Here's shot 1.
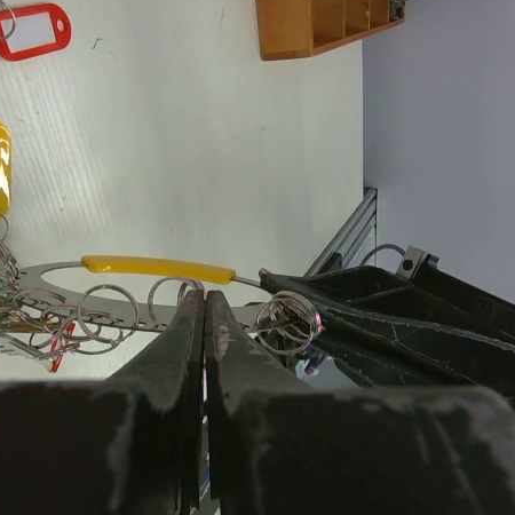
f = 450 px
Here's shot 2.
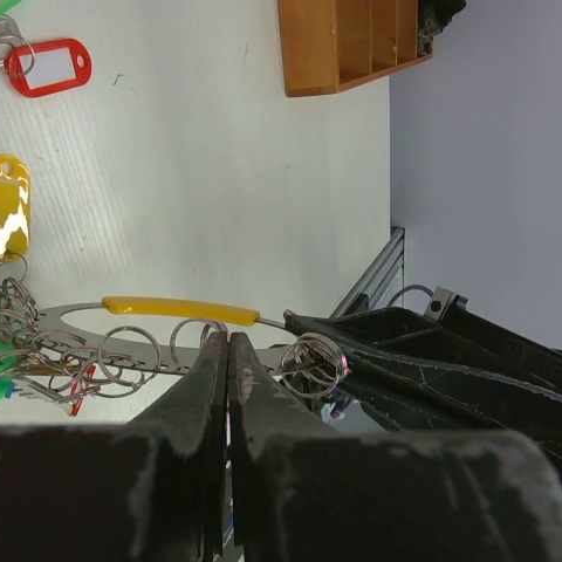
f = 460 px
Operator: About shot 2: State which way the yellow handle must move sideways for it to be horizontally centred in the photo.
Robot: Right
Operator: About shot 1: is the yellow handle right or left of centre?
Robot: Left
